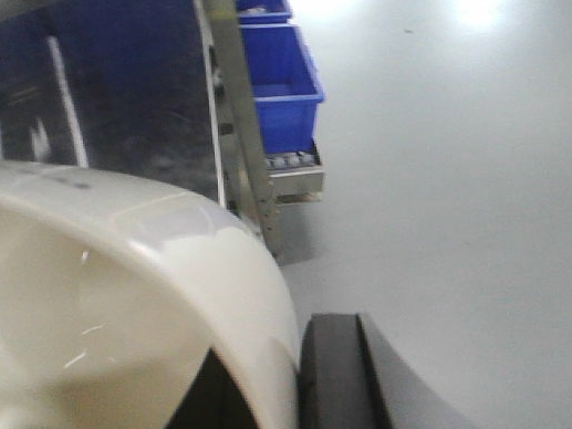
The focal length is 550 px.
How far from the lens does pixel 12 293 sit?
15.9 cm

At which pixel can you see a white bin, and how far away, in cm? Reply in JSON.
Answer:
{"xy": [106, 289], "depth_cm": 15.8}

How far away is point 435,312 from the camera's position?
1.261 m

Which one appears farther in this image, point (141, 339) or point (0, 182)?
point (141, 339)

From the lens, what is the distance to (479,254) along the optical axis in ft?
4.474

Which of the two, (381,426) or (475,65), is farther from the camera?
(475,65)

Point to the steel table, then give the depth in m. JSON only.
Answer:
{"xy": [126, 80], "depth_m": 0.517}

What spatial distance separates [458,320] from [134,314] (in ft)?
3.905

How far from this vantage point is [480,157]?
1.604m

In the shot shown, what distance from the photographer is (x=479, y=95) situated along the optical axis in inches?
71.37

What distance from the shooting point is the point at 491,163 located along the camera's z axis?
62.37 inches

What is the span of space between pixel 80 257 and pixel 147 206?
64mm

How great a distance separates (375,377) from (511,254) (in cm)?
137.7

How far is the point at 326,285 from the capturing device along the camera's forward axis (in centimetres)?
132.8

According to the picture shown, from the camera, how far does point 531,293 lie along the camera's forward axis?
128.4cm

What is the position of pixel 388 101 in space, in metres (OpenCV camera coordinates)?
(0.347, -0.382, 1.837)

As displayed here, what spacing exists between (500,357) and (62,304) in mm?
1188

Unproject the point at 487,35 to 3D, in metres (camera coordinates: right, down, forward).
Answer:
(0.775, -0.689, 2.106)

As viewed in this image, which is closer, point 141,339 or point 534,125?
point 141,339
